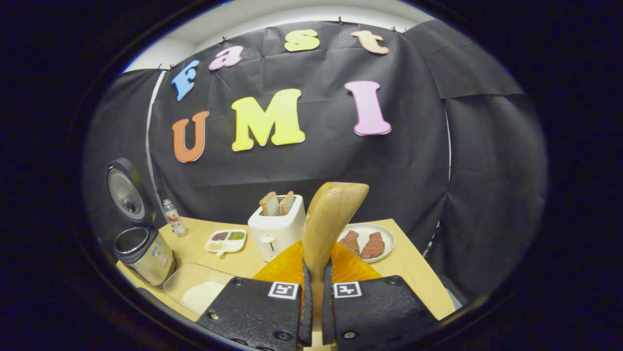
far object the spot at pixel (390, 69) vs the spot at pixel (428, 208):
the spot at pixel (428, 208)
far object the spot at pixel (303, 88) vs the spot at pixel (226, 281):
the spot at pixel (303, 88)
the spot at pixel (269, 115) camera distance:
65.7 cm
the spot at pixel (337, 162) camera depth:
66.4 cm
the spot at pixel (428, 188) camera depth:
64.9 cm
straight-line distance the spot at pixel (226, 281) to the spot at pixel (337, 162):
64.1 cm
